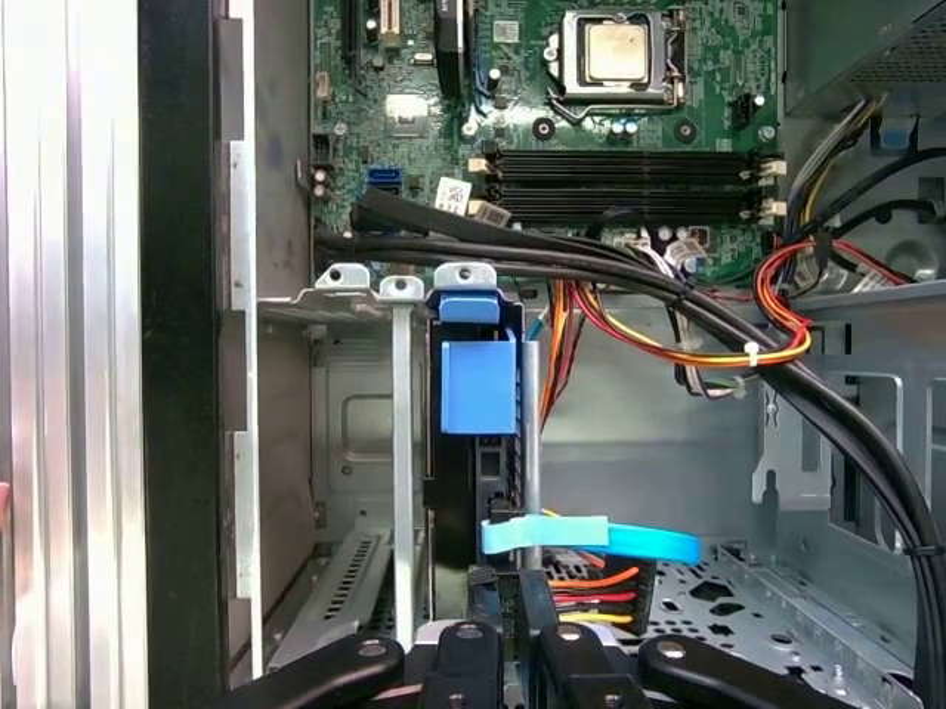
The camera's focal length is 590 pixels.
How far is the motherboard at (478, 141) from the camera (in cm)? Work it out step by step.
Actual span: about 24.4 cm
Endpoints: (312, 141), (778, 141)
Span in the image = 778 - 312 = 466 px
Distance from the camera = focal length * actual span / span in the image = 590 * 24.4 / 466 = 30.9 cm
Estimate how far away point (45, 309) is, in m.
0.315
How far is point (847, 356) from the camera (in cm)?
25.9
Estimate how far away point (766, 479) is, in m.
0.272
